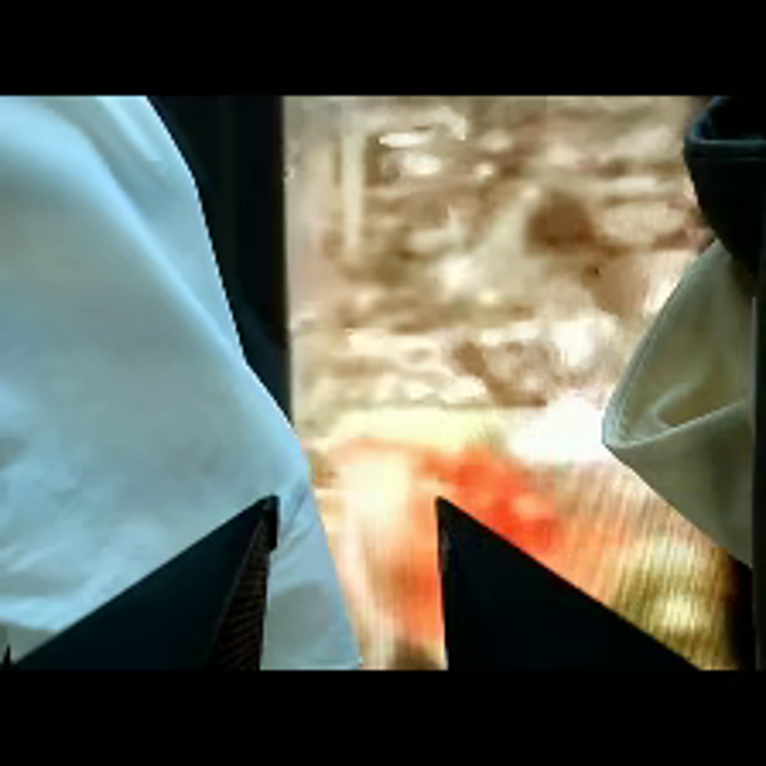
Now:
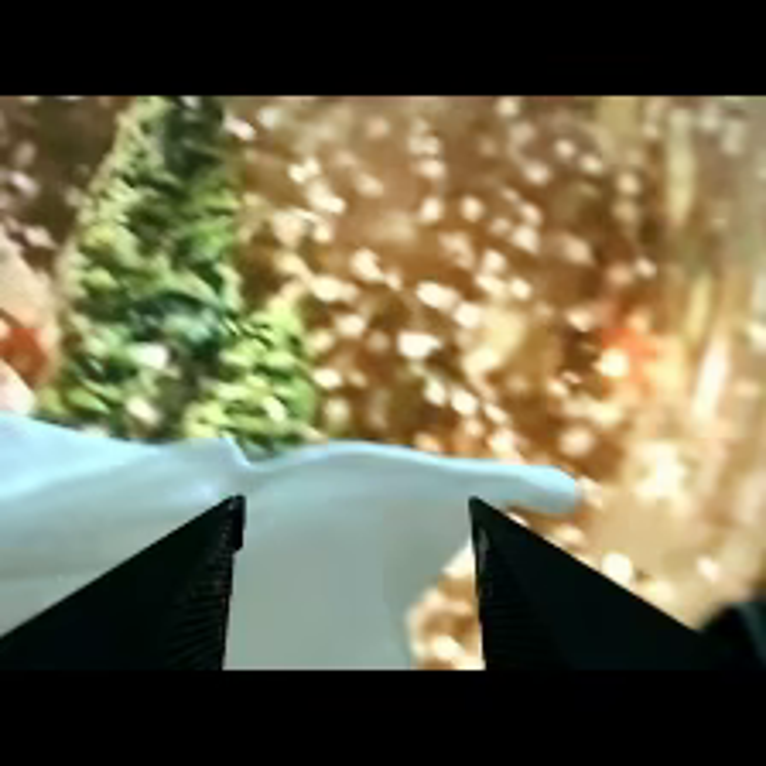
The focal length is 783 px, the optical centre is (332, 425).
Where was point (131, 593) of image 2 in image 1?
on the gripper
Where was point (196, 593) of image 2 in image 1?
on the gripper
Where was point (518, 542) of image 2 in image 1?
on the gripper
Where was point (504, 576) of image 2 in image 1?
on the gripper
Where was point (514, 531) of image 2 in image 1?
on the gripper
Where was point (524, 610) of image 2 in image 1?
on the gripper
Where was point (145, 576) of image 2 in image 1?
on the gripper
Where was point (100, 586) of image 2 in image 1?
on the gripper
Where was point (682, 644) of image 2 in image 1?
on the gripper
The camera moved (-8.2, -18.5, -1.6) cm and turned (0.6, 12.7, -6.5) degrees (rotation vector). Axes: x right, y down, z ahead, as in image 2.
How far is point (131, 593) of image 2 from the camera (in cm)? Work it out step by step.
In image 1: it moves with the camera, so can't triangulate
Depth: about 11.8 cm
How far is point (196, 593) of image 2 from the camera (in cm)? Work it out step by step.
In image 1: it moves with the camera, so can't triangulate
Depth: about 13.2 cm
